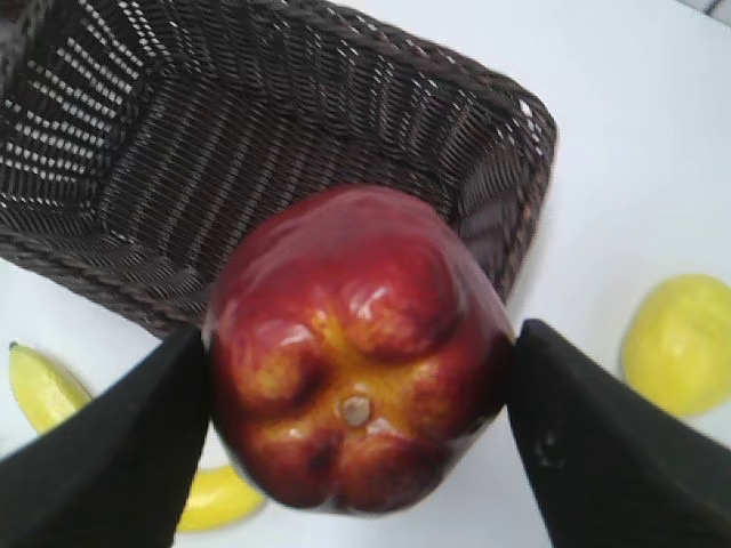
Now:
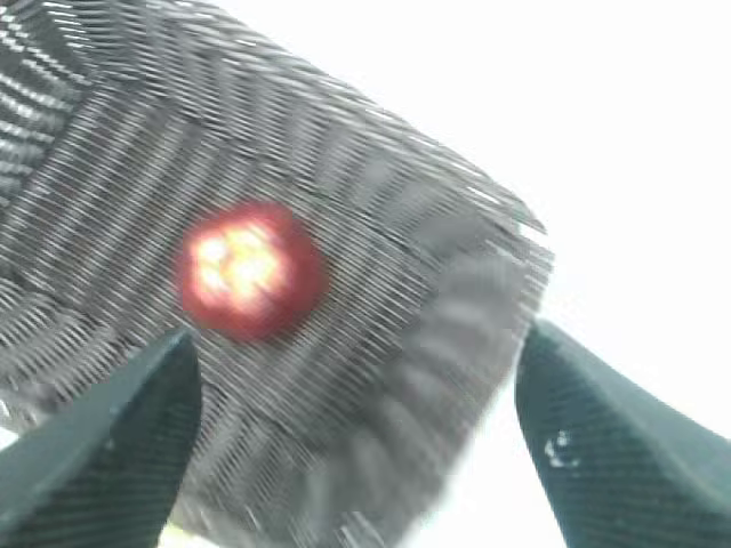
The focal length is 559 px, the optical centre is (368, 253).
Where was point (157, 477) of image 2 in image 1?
on the gripper
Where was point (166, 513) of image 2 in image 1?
on the gripper
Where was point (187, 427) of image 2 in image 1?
on the gripper
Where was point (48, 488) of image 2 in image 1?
on the gripper
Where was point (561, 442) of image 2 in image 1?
on the gripper
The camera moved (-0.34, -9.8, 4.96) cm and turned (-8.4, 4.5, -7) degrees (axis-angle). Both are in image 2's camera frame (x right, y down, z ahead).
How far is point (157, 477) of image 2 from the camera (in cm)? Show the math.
In image 1: it moves with the camera, so can't triangulate
Depth by eye: about 9.7 cm
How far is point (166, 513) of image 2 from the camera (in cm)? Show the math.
In image 1: it moves with the camera, so can't triangulate
Depth by eye: about 10.2 cm
